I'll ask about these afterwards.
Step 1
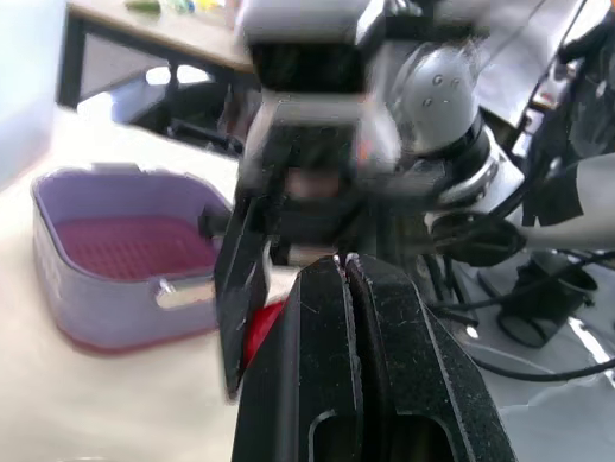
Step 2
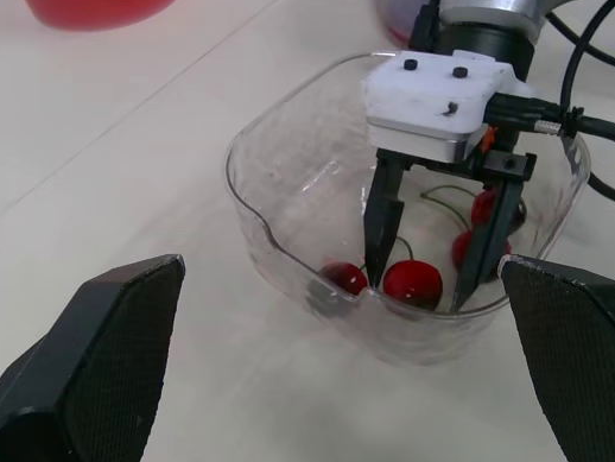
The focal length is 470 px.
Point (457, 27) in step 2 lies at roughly 8.3 inches from the camera.
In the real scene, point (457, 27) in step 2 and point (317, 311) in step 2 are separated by 6.1 inches, point to point.
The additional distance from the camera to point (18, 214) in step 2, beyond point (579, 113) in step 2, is 5.7 inches.
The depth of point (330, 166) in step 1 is 6.6 inches.
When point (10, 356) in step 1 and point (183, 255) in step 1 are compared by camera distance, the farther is point (183, 255) in step 1.
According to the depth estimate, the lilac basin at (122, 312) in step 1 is 11.5 inches from the camera.
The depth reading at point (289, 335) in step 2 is 9.9 inches.
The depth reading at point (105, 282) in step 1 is 10.8 inches.
